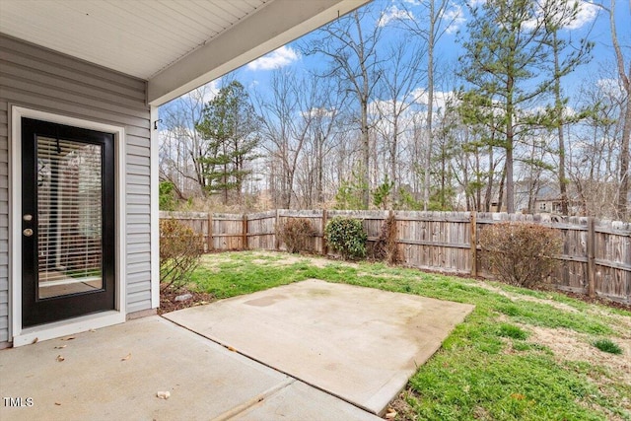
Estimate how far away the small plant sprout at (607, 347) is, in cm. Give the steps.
Edge pixels: (593, 342), (621, 349)
Actual size ≈ 26.0 cm
Size in the image = √((621 − 593)² + (349 − 342)²) = 29 px
Focal length ≈ 310 px
Distance = focal length × actual size ÷ size in the image = 310 × 26.0 ÷ 29 = 277.9 cm
